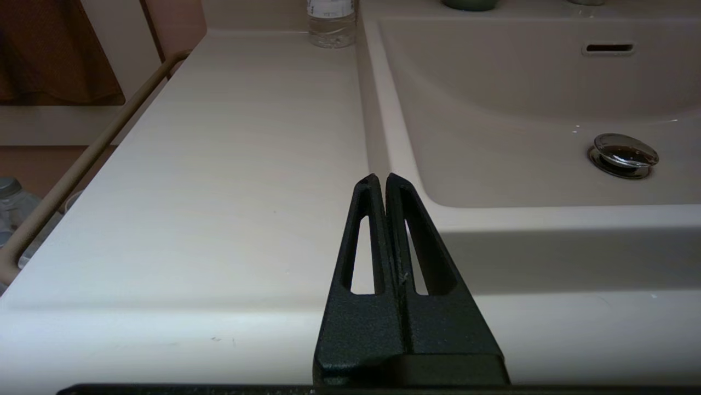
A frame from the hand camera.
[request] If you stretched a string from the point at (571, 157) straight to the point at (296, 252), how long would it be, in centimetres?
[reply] It comes to 36.3 cm.
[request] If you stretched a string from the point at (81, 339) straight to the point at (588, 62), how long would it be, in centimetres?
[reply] It comes to 57.3 cm.
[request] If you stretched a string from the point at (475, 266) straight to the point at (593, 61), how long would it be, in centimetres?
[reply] It comes to 42.5 cm.
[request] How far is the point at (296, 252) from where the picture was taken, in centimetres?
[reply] Close to 24.1 cm.
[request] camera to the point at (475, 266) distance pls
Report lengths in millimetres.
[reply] The point at (475, 266) sits about 170 mm away.
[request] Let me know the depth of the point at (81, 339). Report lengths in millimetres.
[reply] 191 mm, roughly.
